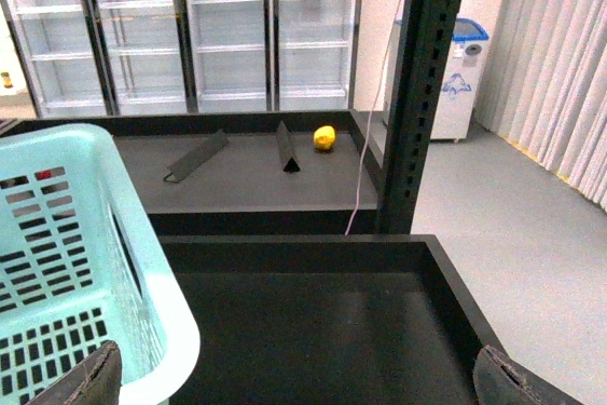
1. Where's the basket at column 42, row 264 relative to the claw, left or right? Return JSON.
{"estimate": "left"}
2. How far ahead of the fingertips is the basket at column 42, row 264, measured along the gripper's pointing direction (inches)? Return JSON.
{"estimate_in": 11.6}
